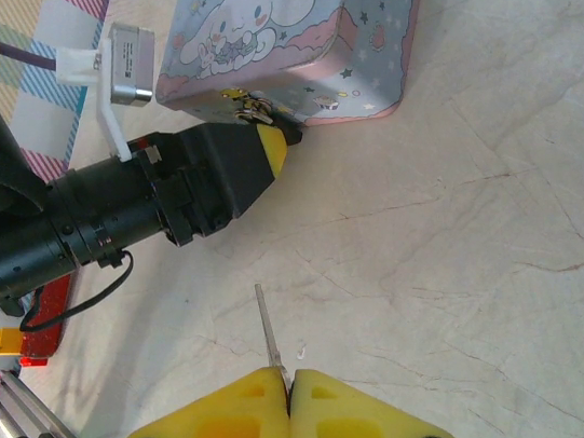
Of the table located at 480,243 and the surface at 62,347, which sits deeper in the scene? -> The surface at 62,347.
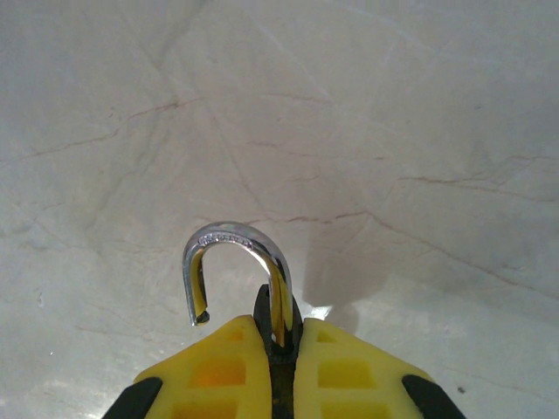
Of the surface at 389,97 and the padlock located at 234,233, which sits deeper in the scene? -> The surface at 389,97.
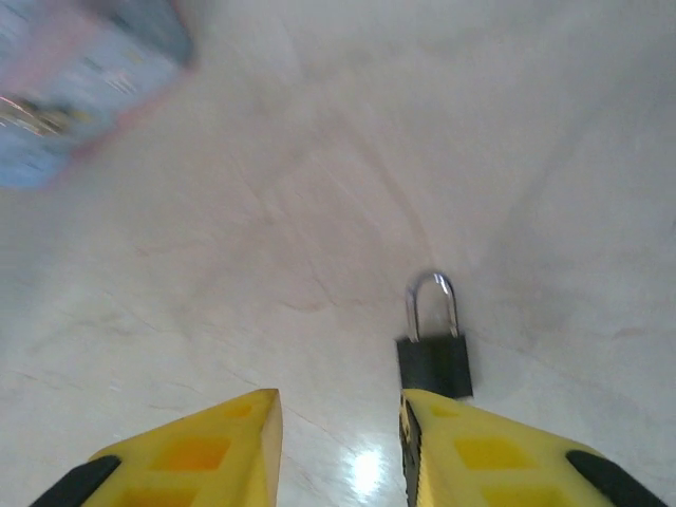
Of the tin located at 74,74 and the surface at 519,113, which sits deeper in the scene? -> The tin located at 74,74.
